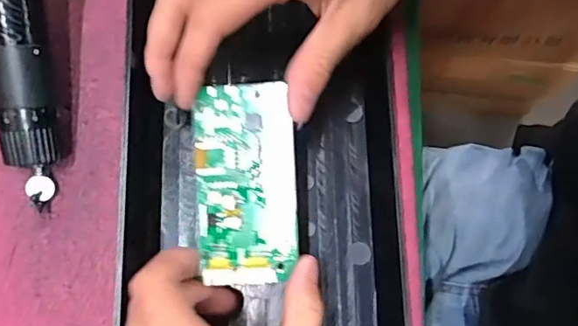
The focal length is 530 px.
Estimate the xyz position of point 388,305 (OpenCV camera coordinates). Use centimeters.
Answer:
(5.4, 7.7, 28.4)

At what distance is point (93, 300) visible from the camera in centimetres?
28.7

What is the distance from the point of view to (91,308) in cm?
28.6

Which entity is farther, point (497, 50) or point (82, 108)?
point (497, 50)

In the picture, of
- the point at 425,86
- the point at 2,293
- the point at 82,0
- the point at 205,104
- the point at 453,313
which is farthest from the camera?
the point at 425,86

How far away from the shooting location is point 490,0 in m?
0.67

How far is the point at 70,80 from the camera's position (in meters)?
0.32

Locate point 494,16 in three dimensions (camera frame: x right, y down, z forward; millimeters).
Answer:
(277, -198, 707)

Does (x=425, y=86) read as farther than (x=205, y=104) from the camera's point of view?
Yes

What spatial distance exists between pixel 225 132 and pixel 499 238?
0.30 metres

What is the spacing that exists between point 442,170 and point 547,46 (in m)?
0.43

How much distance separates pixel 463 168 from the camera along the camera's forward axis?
49.1 cm

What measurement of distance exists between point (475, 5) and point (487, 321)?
0.42 m

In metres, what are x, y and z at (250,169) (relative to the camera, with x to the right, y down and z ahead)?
(-0.019, 0.003, 0.258)

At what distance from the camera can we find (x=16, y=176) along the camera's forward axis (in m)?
0.30

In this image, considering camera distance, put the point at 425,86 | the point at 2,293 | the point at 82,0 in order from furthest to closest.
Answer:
the point at 425,86
the point at 82,0
the point at 2,293

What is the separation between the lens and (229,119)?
25.9 cm

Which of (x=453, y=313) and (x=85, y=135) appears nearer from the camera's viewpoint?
(x=85, y=135)

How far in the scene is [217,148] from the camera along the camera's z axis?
259 millimetres

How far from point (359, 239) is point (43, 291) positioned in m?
0.17

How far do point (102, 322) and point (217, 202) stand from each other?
0.10m

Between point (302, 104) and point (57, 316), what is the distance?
0.17 meters

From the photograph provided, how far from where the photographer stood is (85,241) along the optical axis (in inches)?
11.59
